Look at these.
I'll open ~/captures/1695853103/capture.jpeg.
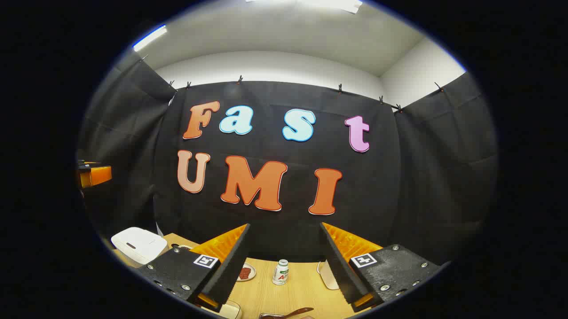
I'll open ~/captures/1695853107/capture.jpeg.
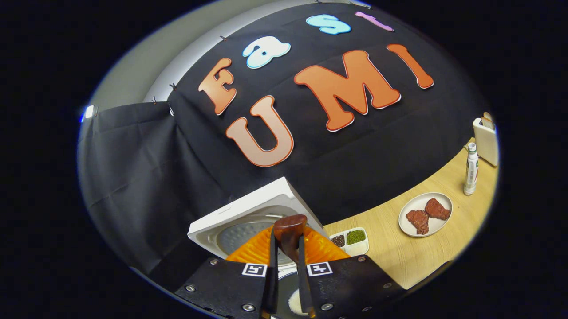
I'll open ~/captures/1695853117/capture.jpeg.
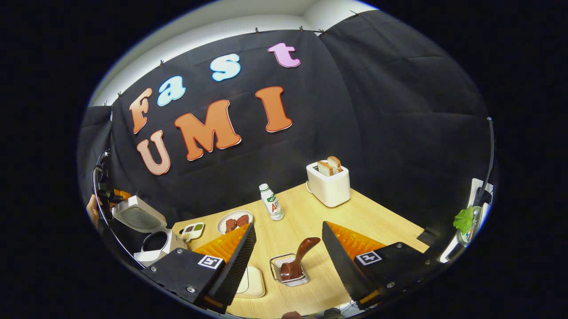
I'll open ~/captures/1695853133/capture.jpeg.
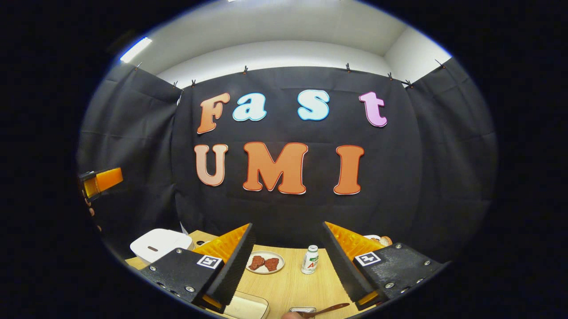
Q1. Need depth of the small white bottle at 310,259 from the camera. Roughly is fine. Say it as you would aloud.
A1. Forty-one centimetres

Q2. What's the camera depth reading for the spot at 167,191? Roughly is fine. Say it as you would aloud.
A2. Eighty-seven centimetres

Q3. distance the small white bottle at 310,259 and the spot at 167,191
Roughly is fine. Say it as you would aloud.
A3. One hundred eighteen centimetres

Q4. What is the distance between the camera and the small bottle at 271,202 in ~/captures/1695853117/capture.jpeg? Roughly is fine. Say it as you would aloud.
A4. Fifty-five centimetres

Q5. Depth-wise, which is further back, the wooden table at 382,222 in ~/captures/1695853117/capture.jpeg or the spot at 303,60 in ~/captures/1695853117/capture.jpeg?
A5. The spot at 303,60 in ~/captures/1695853117/capture.jpeg

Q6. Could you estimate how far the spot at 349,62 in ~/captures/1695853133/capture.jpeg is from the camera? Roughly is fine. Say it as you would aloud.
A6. Eighty-four centimetres

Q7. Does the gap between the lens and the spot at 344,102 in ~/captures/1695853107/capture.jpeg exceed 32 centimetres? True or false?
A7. True

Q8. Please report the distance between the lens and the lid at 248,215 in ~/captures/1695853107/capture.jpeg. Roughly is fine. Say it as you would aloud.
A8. Seventeen centimetres

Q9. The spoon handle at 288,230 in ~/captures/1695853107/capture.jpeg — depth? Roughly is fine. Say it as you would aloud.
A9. Eleven centimetres

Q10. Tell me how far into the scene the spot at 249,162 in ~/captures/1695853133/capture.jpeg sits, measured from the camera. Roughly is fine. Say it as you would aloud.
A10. Seventy-nine centimetres

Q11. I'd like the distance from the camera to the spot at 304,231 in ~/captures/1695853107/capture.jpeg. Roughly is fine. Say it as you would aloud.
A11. Eleven centimetres

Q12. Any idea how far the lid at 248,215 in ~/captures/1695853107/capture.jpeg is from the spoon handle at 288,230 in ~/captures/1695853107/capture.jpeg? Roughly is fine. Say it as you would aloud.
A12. Nine centimetres

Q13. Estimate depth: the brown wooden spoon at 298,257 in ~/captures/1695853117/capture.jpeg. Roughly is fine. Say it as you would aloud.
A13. Twenty-three centimetres

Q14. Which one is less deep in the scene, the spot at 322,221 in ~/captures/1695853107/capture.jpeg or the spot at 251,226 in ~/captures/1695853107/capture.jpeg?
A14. The spot at 251,226 in ~/captures/1695853107/capture.jpeg

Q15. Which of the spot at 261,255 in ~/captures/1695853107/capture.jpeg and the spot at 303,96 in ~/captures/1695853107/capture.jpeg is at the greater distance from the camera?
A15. The spot at 303,96 in ~/captures/1695853107/capture.jpeg

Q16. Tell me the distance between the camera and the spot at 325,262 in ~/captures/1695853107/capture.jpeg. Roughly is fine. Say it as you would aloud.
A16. Six centimetres

